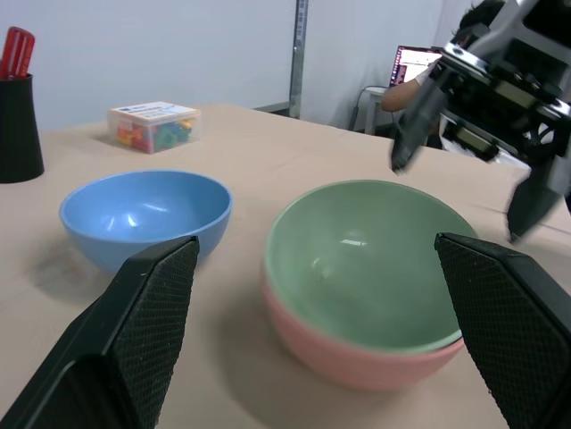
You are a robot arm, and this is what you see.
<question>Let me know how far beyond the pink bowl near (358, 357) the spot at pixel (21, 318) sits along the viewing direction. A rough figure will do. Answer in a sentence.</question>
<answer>How much farther the spot at pixel (21, 318) is than the pink bowl near (358, 357) from the camera: 78mm.</answer>
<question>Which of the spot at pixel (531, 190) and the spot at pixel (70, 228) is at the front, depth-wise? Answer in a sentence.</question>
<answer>Of the spot at pixel (531, 190) and the spot at pixel (70, 228), nearest the camera position is the spot at pixel (531, 190).</answer>
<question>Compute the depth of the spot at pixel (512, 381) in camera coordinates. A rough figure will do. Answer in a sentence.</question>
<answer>The camera's distance to the spot at pixel (512, 381) comes out to 68mm.</answer>
